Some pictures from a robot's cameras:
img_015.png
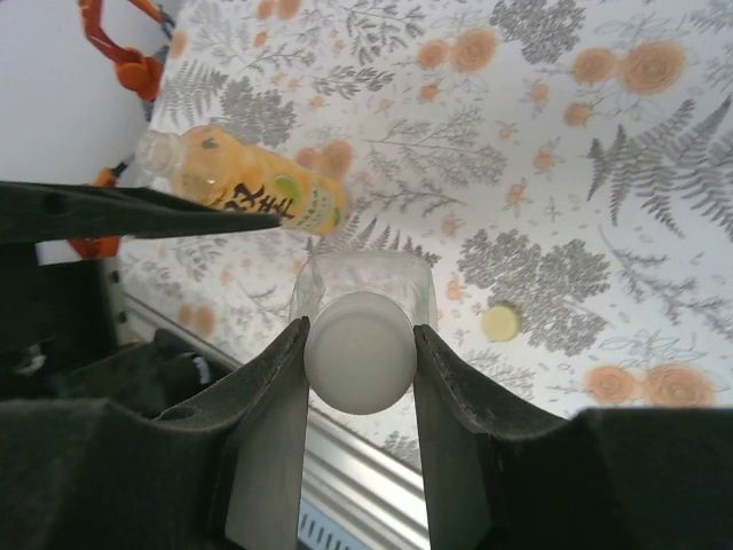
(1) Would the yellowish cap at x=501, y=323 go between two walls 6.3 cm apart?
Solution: Yes.
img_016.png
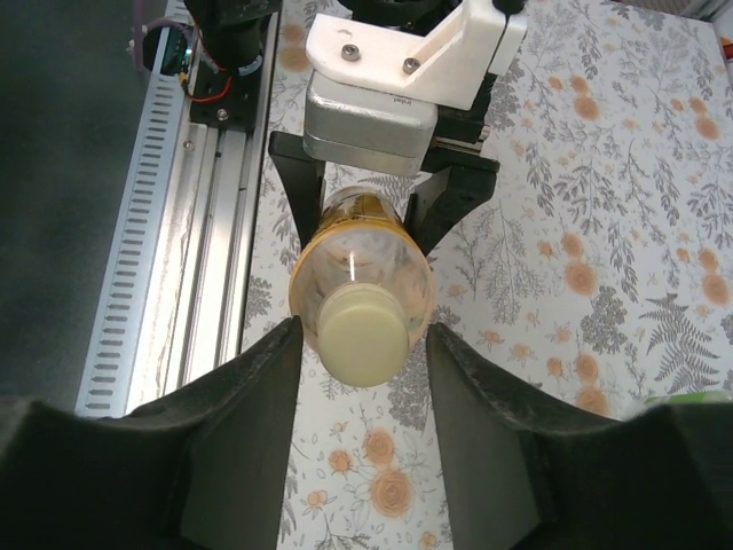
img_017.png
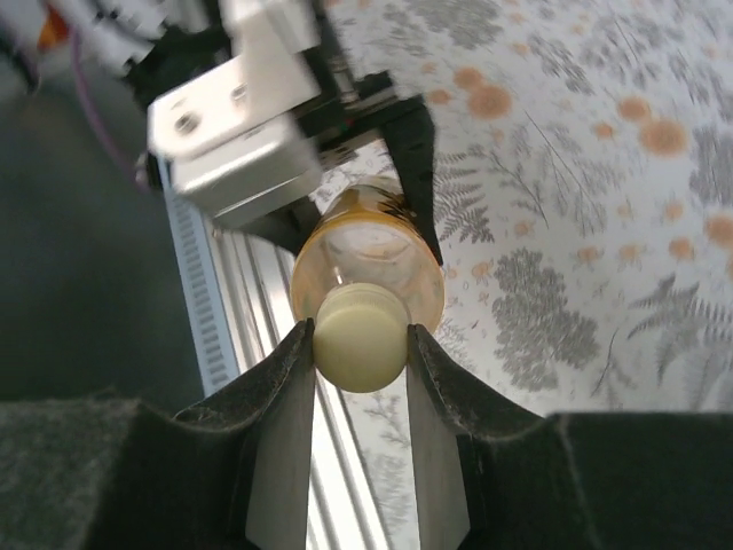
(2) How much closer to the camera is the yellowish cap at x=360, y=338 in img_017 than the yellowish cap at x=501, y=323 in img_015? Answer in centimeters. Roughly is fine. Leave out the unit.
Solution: 25
